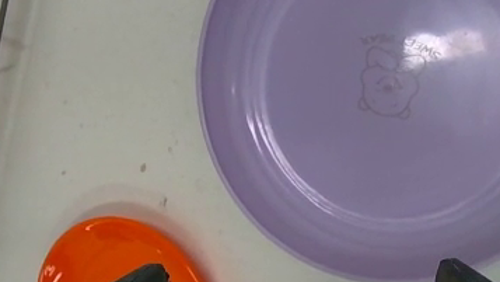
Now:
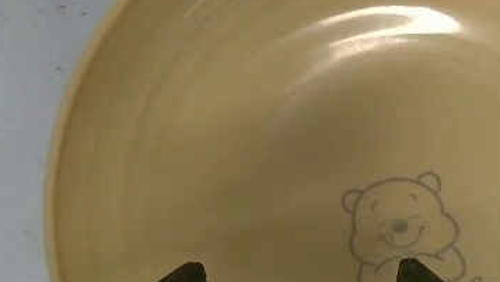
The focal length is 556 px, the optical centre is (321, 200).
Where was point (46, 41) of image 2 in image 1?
out of view
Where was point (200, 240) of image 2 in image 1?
[272, 70]
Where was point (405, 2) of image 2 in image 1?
out of view
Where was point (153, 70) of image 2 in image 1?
out of view
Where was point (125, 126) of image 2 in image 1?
out of view
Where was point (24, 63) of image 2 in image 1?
out of view
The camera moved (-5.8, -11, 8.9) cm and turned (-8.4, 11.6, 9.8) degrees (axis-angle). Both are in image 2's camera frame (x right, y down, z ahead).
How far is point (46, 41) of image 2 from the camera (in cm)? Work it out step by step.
Match in image 1: out of view, so can't triangulate
Depth ≈ 18.9 cm
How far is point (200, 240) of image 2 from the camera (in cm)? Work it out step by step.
Match in image 1: (272, 70)
Lens distortion: small
Corrected for the turn = (272, 70) rotated by (8.4, -11.6, -9.8) degrees = (119, -6)
Parallax in y = -6 − 240 = -246 px
Pixels from centre = -6 − 200 = -206 px
Depth = (focal length × move down − pixels from centre × move ahead) ÷ parallax = (556 × (-11) − (-206) × 8.9) ÷ (-246) = (-6116 − (-1833.4)) ÷ (-246) = -4282.6 ÷ (-246) = 17.4 cm
